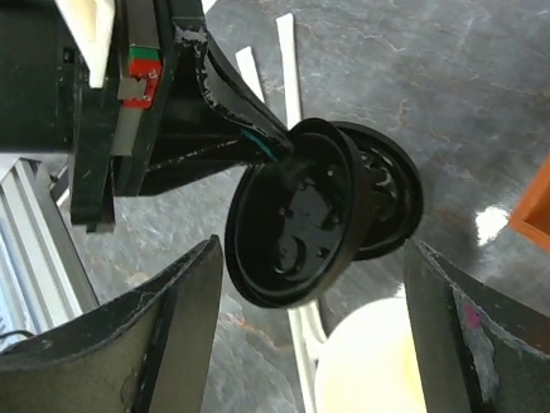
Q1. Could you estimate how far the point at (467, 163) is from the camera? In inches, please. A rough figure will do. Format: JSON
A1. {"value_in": 11}

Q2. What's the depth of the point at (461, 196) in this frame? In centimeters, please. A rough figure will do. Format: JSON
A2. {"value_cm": 29}

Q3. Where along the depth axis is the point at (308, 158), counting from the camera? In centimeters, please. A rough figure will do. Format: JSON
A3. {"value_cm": 25}

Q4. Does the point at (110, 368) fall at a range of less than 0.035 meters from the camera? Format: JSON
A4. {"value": false}

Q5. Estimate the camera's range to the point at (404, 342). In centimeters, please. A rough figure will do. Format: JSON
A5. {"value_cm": 21}

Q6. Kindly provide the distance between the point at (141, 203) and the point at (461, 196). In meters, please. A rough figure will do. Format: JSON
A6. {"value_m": 0.28}

